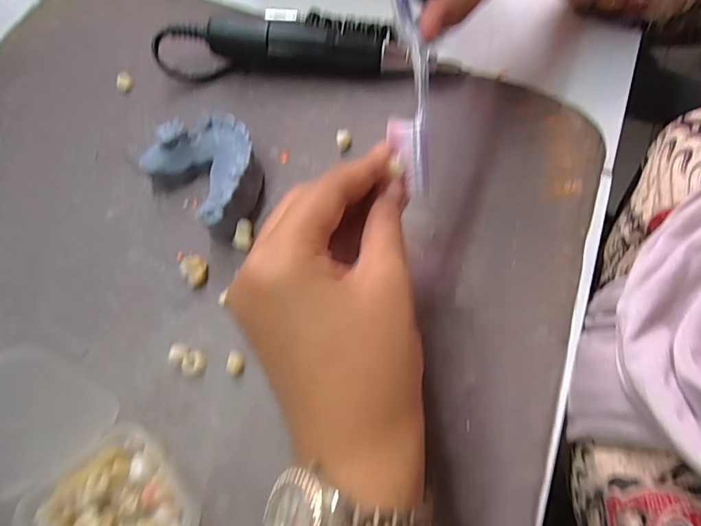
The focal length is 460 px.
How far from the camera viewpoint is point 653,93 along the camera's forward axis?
45.2 cm

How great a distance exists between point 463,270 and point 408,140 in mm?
79

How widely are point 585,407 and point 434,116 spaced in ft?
0.622

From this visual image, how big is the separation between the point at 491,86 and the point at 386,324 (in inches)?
8.17

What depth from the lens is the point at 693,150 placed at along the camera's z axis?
0.692 ft

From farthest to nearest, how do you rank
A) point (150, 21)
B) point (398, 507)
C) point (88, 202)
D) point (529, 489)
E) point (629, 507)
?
point (150, 21) > point (88, 202) > point (529, 489) > point (629, 507) > point (398, 507)

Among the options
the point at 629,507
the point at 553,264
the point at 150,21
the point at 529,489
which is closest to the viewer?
the point at 629,507

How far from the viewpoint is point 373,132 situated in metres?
0.287

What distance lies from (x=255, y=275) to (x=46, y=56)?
27.3cm

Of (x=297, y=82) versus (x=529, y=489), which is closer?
(x=529, y=489)

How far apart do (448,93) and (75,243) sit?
0.775ft

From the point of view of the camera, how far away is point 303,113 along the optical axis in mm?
292

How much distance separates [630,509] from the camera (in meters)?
0.166

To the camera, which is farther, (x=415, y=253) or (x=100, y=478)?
(x=415, y=253)

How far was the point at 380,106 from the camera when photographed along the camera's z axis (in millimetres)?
288

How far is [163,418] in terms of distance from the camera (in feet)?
0.726

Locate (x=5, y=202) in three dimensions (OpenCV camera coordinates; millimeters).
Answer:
(-191, -34, 274)

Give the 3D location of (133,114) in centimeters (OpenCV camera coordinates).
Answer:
(-13.3, -9.2, 29.6)

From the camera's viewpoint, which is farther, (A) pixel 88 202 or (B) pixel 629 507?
(A) pixel 88 202

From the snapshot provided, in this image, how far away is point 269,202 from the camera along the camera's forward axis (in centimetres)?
26.7

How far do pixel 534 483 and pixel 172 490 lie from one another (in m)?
0.160

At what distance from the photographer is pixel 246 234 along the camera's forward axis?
253 mm

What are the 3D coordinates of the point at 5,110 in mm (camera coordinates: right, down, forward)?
(-209, -93, 301)
